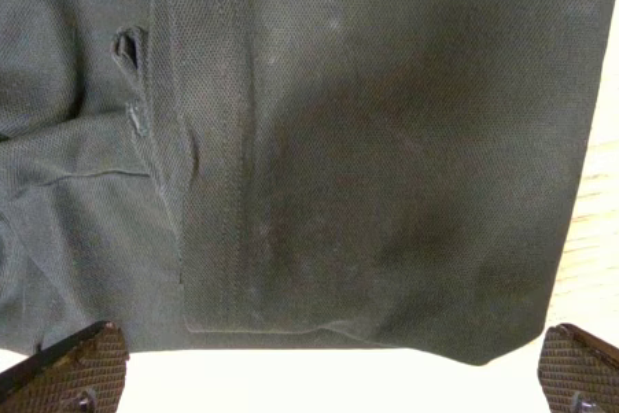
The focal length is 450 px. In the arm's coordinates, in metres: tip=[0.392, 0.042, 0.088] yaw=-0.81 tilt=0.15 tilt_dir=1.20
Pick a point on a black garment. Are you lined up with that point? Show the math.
Black garment: pixel (295, 190)
Where the gripper would land: (346, 216)
Gap right in the picture ~ -0.019 m
Gap up in the picture ~ 0.011 m
Picture right, in the arm's axes = (cos(yaw), sin(yaw)) = (cos(-0.81), sin(-0.81)) = (0.689, -0.724)
Picture up, in the arm's axes = (-sin(yaw), cos(yaw)) = (0.724, 0.689)
Move = gap right * picture right + gap up * picture up = -0.019 * (0.689, -0.724) + 0.011 * (0.724, 0.689) = (-0.005, 0.021) m
Target = tip + move = (0.392, 0.042) + (-0.005, 0.021) = (0.387, 0.063) m
Distance to move = sqrt((-0.005)**2 + 0.021**2) = 0.022 m
Lined up (within 0.02 m)? 0.022 >= 0.02, so no
